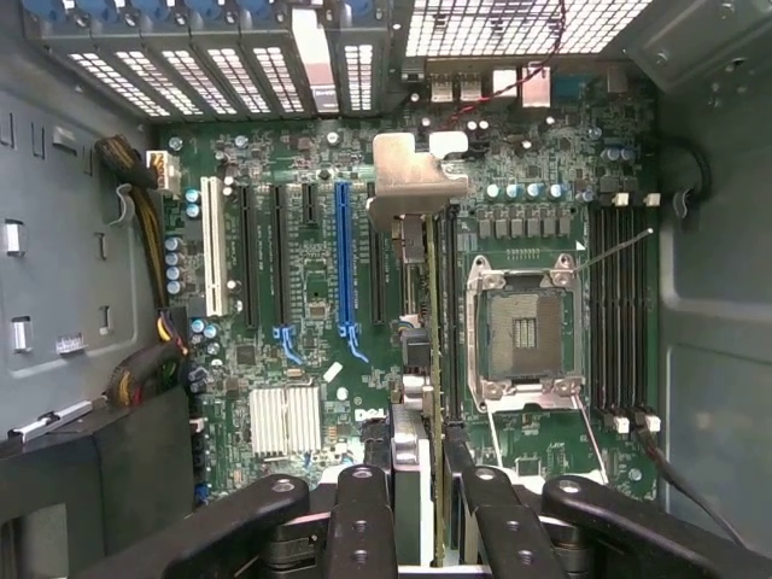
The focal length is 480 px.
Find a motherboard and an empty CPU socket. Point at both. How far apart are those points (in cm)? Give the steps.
Motherboard: pixel (300, 362), depth ≈ 30.4 cm
Empty CPU socket: pixel (521, 333), depth ≈ 31.0 cm
Gap across the image ≈ 14.4 cm
Depth gap = 31.0 - 30.4 = 0.6 cm
Distance = sqrt(gap across the image^2 + depth gap^2) = sqrt(14.4^2 + 0.6^2) = 14.4 cm
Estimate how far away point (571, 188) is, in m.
0.308
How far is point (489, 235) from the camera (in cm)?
30.6
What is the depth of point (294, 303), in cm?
30.6
